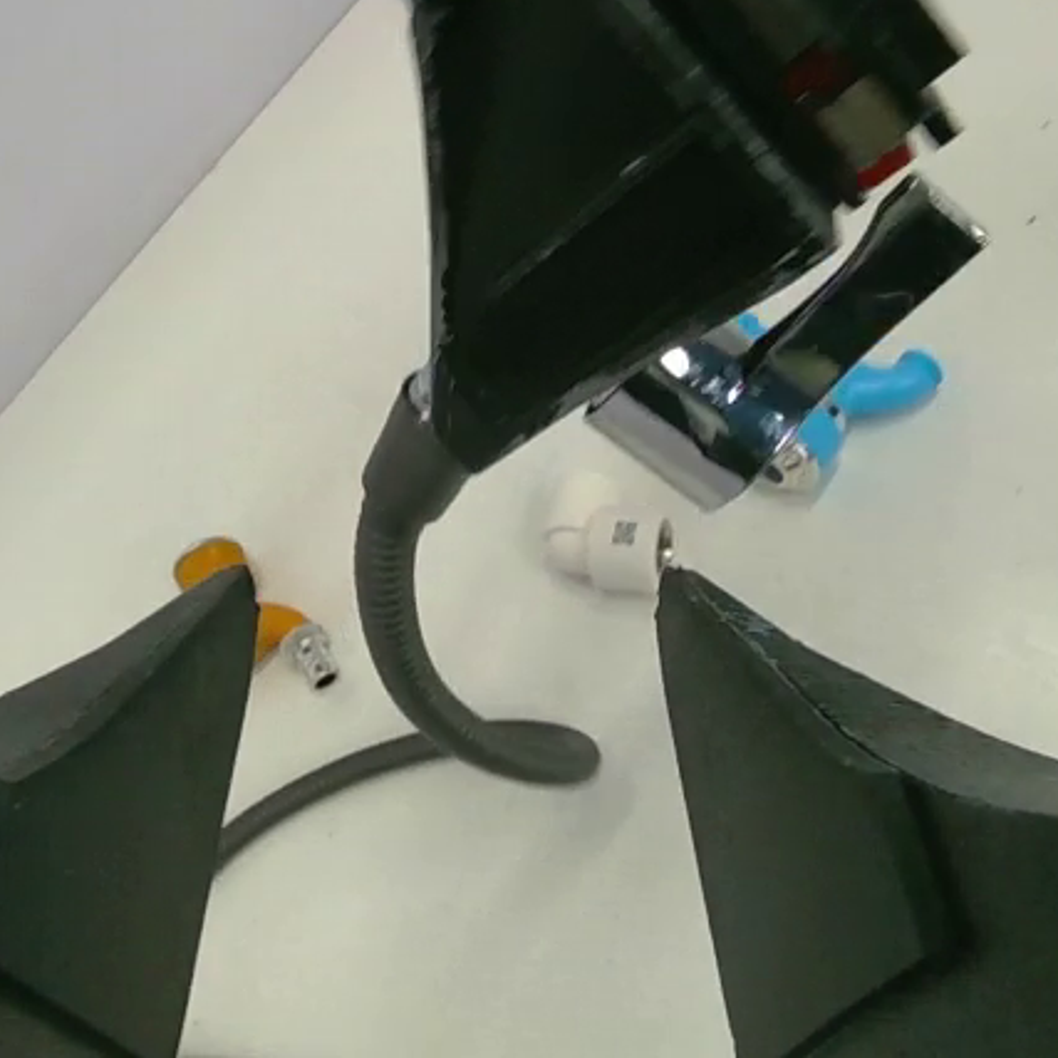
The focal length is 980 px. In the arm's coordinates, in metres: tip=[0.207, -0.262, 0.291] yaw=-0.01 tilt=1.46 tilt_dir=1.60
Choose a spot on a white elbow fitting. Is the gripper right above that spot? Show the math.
White elbow fitting: at (613, 543)
Spot straight below the gripper: (739, 886)
Offset right in the picture ≈ -0.028 m
Offset up in the picture ≈ 0.135 m
Picture right, in the arm's axes = (cos(yaw), sin(yaw)) = (cos(-0.01), sin(-0.01)) = (1.000, -0.010)
Picture up, in the arm's axes = (-sin(yaw), cos(yaw)) = (0.010, 1.000)
Move = offset right × picture right + offset up × picture up = -0.028 × (1.000, -0.010) + 0.135 × (0.010, 1.000) = (-0.027, 0.135) m
Goal = tip + move = (0.207, -0.262) + (-0.027, 0.135) = (0.180, -0.127) m
Distance to move = √((-0.027)² + 0.135²) = 0.138 m
Lined up (within 0.02 m)? 0.138 ≥ 0.02, so no
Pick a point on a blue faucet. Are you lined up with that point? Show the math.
Blue faucet: at (875, 390)
Spot straight below the gripper: (739, 886)
Offset right in the picture ≈ 0.090 m
Offset up in the picture ≈ 0.192 m
Picture right, in the arm's axes = (cos(yaw), sin(yaw)) = (cos(-0.01), sin(-0.01)) = (1.000, -0.010)
Picture up, in the arm's axes = (-sin(yaw), cos(yaw)) = (0.010, 1.000)
Move = offset right × picture right + offset up × picture up = 0.090 × (1.000, -0.010) + 0.192 × (0.010, 1.000) = (0.092, 0.191) m
Goal = tip + move = (0.207, -0.262) + (0.092, 0.191) = (0.299, -0.071) m
Distance to move = √(0.092² + 0.191²) = 0.212 m
Lined up (within 0.02 m)? 0.212 ≥ 0.02, so no
